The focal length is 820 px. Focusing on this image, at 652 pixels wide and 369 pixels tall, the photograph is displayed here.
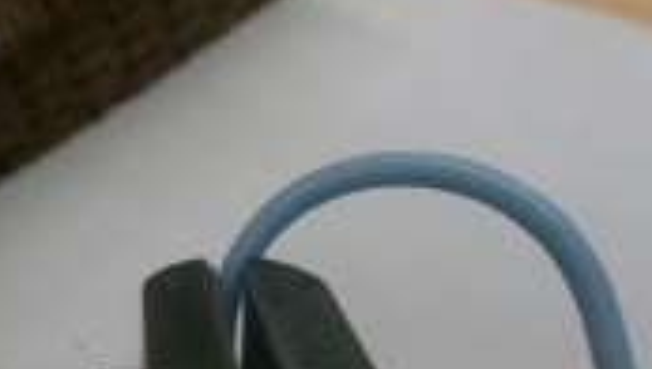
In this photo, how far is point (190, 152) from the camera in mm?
341

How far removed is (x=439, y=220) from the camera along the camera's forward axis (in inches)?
12.24

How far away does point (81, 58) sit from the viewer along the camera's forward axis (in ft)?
1.101

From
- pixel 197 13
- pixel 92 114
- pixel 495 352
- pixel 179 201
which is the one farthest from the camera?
pixel 197 13

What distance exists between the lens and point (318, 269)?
29.3cm

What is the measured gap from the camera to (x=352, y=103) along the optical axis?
36.2cm

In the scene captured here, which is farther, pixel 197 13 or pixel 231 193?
pixel 197 13

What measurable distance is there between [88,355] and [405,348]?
0.104 meters

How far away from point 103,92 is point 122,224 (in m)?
0.071

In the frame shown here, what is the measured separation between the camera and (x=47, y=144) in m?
0.339

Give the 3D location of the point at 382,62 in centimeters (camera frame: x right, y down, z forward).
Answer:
(2.2, -5.3, 38.2)

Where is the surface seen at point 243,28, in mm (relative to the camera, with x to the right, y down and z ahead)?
(-41, -75, 406)

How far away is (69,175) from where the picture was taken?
33.1 cm

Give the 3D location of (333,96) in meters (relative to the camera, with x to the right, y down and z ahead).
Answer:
(0.001, -0.037, 0.367)

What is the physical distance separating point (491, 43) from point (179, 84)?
0.138 meters

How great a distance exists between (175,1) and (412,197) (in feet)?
0.450

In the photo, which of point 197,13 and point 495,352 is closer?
point 495,352

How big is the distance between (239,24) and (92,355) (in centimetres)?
20.0

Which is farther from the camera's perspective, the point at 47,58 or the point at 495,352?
the point at 47,58

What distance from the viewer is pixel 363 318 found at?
0.278 m

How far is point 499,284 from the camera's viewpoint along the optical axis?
0.289m

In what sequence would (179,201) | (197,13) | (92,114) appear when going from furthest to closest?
(197,13), (92,114), (179,201)

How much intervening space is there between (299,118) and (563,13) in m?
0.133
